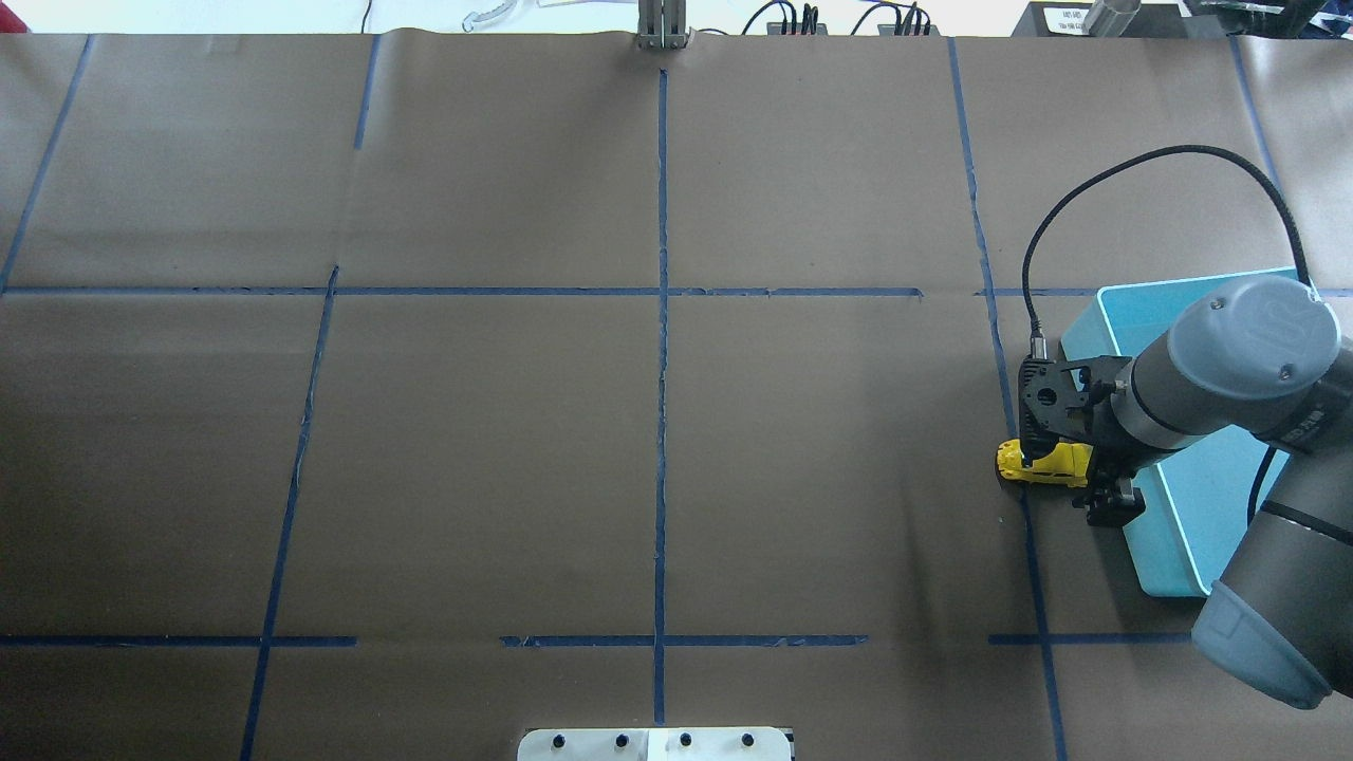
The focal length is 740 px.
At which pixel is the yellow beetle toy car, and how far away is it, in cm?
(1066, 465), 78.7 cm
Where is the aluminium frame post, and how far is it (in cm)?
(661, 23), 99.0 cm
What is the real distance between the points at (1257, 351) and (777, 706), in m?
0.516
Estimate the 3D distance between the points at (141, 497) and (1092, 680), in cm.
101.8
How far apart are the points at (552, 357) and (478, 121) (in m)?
0.359
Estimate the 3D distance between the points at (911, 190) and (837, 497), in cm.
41.6
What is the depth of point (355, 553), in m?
0.787
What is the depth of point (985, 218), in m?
0.935
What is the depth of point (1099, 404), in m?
0.581
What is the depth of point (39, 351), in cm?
85.9
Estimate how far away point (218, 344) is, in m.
0.865
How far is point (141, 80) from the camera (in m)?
1.002
